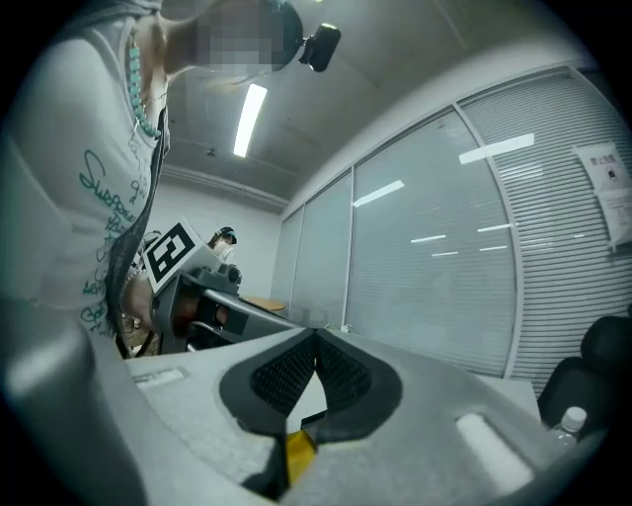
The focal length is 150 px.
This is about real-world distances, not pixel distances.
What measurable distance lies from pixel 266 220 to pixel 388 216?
303.6 centimetres

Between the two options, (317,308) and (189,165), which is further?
(189,165)

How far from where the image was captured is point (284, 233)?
315.1 cm

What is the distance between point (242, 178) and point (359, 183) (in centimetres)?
302.3

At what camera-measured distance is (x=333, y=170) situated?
1.905 m

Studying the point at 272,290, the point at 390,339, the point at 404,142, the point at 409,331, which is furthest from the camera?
the point at 272,290

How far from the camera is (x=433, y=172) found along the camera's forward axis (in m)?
0.772

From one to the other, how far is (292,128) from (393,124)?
2.030 metres

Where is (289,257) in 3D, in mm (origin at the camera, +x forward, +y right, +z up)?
(2608, -457, -48)

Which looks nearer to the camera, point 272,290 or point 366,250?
point 366,250

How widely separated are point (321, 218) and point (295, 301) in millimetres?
1209

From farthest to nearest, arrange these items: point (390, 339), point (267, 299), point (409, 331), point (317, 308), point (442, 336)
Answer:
1. point (267, 299)
2. point (317, 308)
3. point (390, 339)
4. point (409, 331)
5. point (442, 336)

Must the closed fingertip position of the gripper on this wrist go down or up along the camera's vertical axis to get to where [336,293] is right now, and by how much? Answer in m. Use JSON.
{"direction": "down", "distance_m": 0.310}

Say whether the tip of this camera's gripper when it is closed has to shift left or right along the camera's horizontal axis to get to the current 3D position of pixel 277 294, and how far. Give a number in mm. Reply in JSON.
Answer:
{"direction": "left", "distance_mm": 715}

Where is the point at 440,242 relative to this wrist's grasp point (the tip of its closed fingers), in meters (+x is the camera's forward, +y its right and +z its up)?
(0.596, 0.720, 0.122)

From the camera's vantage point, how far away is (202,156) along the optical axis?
8.457 ft

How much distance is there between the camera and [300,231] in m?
2.417

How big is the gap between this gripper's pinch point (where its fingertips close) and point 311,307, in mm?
1681

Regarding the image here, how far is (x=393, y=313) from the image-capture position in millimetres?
870

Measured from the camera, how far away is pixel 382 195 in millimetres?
1137

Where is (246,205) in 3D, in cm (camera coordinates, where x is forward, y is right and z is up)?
(334.7, -168.7, 121.2)

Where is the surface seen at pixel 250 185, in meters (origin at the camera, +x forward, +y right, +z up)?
(3.217, -1.562, 1.663)

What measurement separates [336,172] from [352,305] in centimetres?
164.8

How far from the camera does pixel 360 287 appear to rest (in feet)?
3.804

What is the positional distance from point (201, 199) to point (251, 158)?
168.6cm

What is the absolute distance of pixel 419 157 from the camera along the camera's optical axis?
2.849 feet

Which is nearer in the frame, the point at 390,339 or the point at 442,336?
the point at 442,336
